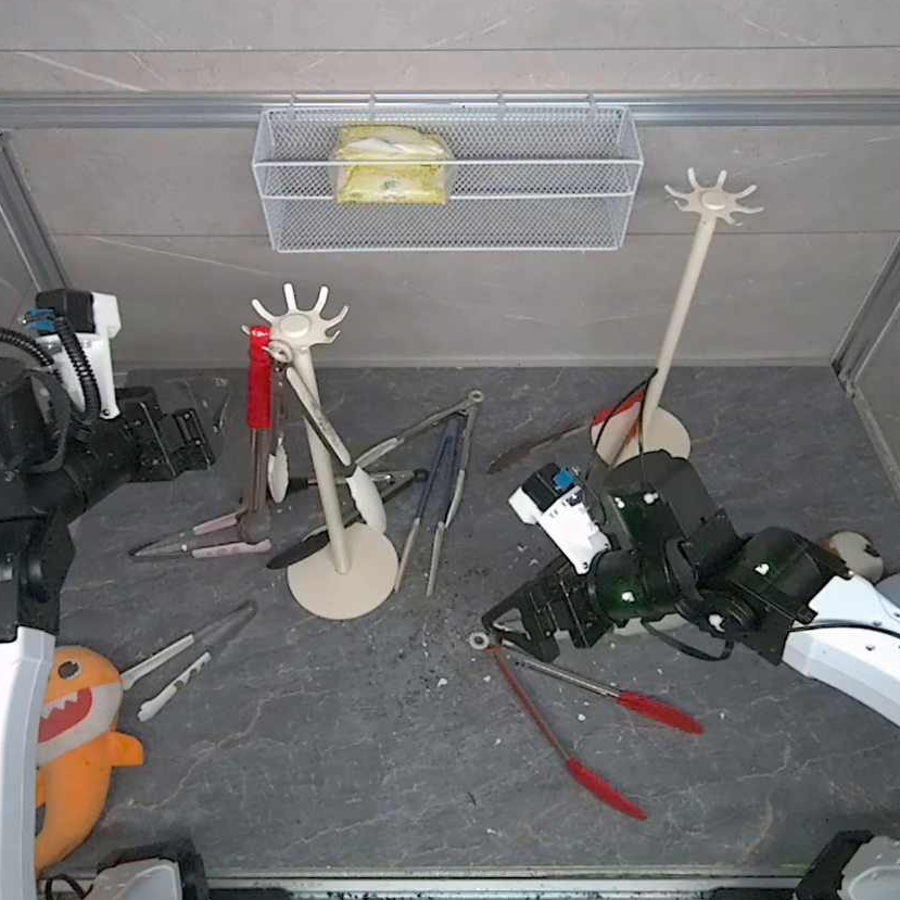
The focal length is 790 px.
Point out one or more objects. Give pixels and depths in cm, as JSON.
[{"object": "red tipped steel tongs", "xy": [655, 710], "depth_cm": 90.9}, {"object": "white wire mesh basket", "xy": [566, 184], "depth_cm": 90.6}, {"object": "blue handled cream tongs", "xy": [456, 451], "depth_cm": 111.9}, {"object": "slim white tipped tongs", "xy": [130, 675], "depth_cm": 90.6}, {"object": "steel tongs with ring", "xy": [473, 397], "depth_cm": 117.6}]
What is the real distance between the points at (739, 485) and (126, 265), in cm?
90.9
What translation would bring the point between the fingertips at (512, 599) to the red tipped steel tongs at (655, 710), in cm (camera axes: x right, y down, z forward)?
18.0, 16.1, 16.3
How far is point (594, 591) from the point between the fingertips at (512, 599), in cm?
11.2
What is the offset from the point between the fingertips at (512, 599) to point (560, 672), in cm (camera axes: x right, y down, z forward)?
7.2, 11.7, 16.2
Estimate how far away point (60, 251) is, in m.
1.11
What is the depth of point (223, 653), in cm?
93.9
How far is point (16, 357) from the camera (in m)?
0.48
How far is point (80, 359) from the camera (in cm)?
50.4
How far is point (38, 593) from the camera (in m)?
0.45
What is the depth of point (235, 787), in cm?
84.1
